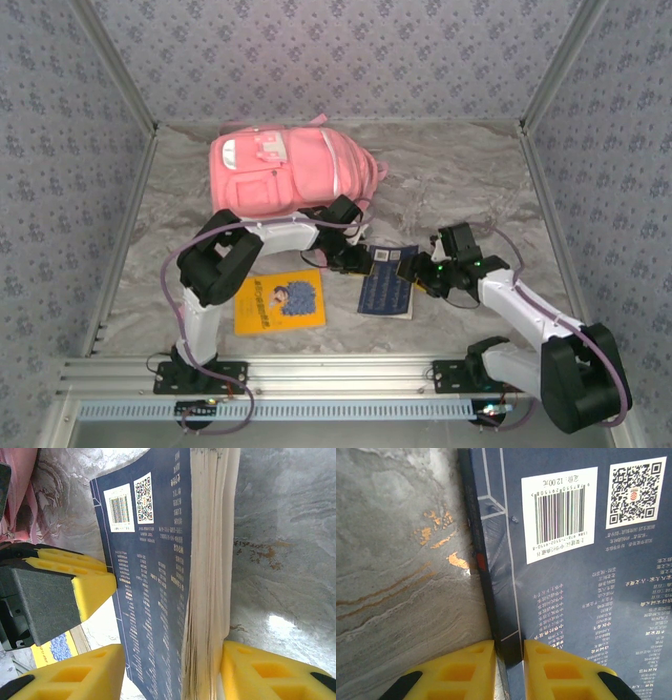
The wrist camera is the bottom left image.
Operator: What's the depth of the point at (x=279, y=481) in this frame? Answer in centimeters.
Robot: 8.9
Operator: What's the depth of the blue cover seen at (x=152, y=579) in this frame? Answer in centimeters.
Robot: 12.9
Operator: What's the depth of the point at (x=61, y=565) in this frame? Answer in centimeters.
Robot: 14.8
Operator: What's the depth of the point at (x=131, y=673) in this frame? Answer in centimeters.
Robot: 19.6
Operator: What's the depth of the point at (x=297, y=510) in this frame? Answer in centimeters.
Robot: 8.8
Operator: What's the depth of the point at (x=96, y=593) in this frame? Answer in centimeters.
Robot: 15.1
